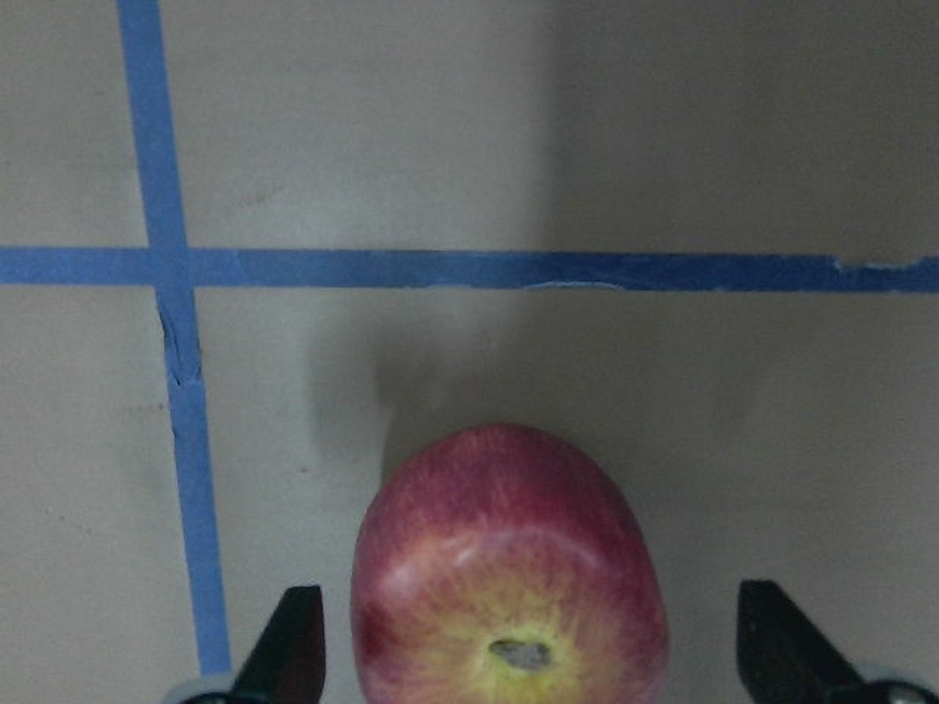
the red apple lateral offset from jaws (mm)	left by 6
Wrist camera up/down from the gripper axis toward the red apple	up
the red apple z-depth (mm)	134
